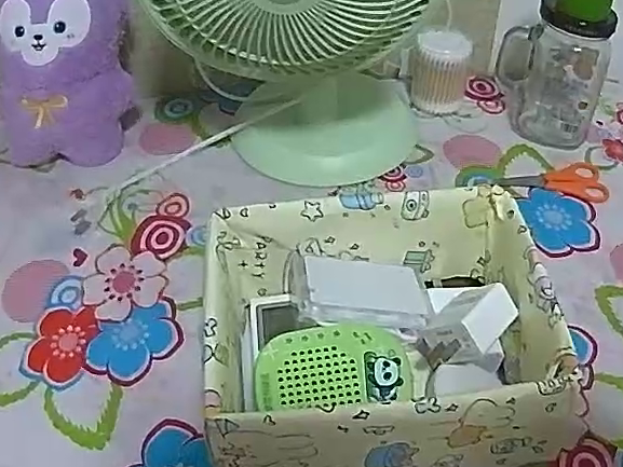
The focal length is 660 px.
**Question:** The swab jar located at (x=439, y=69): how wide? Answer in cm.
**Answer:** Something like 6.5 centimeters.

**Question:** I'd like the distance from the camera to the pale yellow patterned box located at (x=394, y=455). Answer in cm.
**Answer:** It's roughly 34.9 centimeters from the lens.

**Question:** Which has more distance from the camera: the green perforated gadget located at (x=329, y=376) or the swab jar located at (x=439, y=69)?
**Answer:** It would be the swab jar.

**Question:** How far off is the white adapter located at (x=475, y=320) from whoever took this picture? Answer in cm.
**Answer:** 37.9 centimeters or so.

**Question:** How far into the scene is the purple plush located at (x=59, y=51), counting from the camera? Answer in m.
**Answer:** Roughly 0.500 meters from the viewpoint.

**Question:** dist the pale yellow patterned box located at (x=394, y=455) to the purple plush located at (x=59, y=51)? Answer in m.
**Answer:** About 0.430 meters, straight-line.

